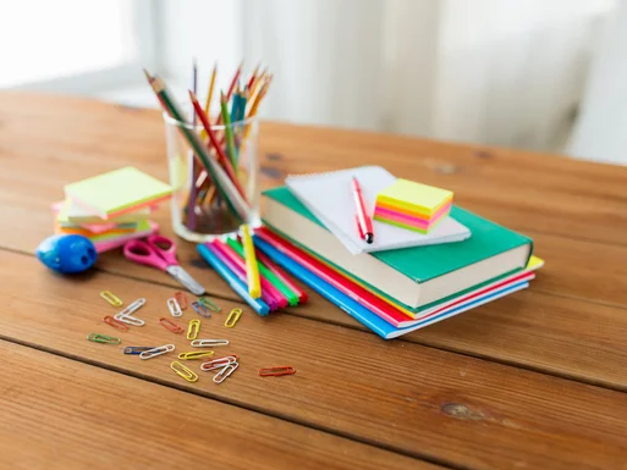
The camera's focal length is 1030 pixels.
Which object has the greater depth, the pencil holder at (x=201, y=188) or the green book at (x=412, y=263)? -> The pencil holder.
